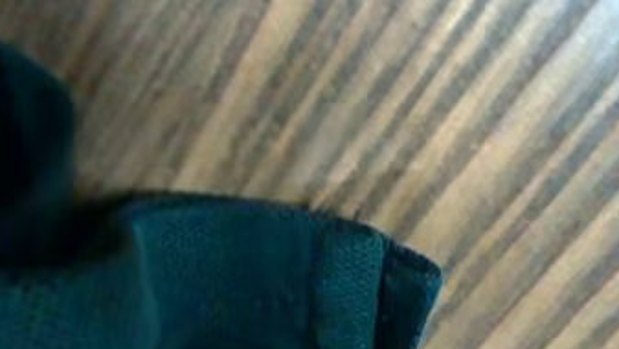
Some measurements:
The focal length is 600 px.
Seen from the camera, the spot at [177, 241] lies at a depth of 3.2 in.
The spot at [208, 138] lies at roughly 3.2 in from the camera.
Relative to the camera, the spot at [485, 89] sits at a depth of 2.9 in.
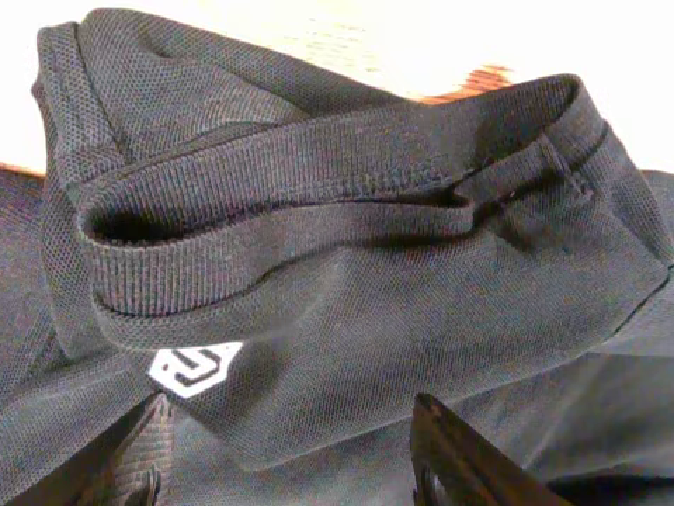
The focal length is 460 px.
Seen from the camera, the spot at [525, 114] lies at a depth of 5.7 in.
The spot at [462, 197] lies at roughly 5.9 in from the camera.
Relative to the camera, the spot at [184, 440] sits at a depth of 5.9 in.
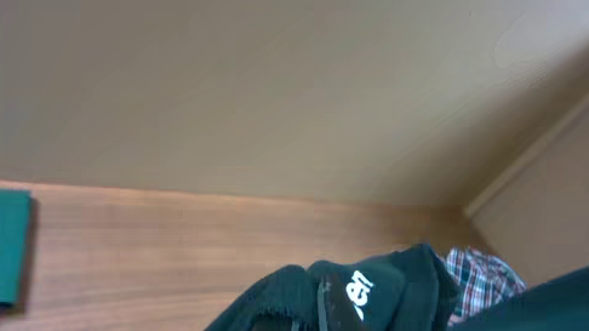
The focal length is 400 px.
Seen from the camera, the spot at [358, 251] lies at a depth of 33.9 in.
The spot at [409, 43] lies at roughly 26.8 in from the camera.
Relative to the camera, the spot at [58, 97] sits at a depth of 23.6 in.
